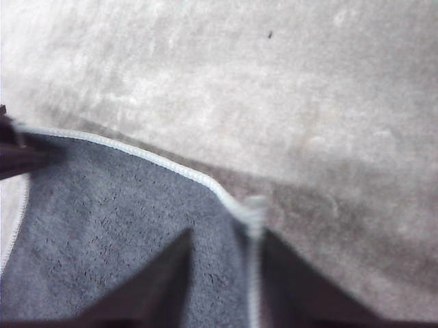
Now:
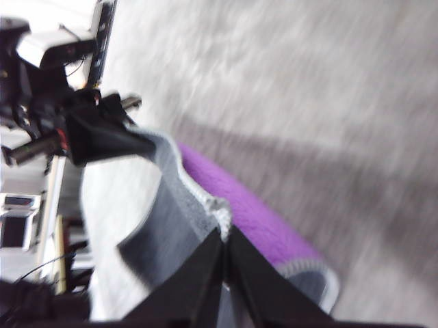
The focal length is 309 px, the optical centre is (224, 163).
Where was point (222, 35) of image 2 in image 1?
[115, 98]
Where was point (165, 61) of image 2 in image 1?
[35, 104]
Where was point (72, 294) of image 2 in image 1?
out of view
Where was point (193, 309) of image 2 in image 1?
on the gripper
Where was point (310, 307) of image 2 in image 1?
on the gripper
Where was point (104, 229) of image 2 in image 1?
out of view
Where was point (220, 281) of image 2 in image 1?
on the gripper
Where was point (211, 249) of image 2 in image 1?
on the gripper
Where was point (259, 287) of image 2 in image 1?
on the gripper
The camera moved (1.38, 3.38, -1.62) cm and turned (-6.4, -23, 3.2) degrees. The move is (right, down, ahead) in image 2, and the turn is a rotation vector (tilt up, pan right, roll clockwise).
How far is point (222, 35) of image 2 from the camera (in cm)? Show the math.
Match in image 1: (115, 98)
Lens distortion: small
With the camera's turn undone = (115, 98) rotated by (6.4, 23, -3.2) degrees = (238, 68)
Disparity in y = 68 − 35 = 33 px
Pixels from centre = 68 − 163 = -95 px
Depth = (focal length × move down − pixels from centre × move ahead) / disparity = (309 × 3.38 − (-95) × (-1.62)) / 33 = (1044.42 − 153.9) / 33 = 890.52 / 33 = 27.0 cm
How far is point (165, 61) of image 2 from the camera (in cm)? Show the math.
Match in image 1: (35, 104)
Lens distortion: small
With the camera's turn undone = (35, 104) rotated by (6.4, 23, -3.2) degrees = (172, 84)
Disparity in y = 84 − 61 = 23 px
Pixels from centre = 84 − 163 = -79 px
Depth = (focal length × move down − pixels from centre × move ahead) / disparity = (309 × 3.38 − (-79) × (-1.62)) / 23 = (1044.42 − 127.98) / 23 = 916.44 / 23 = 39.8 cm
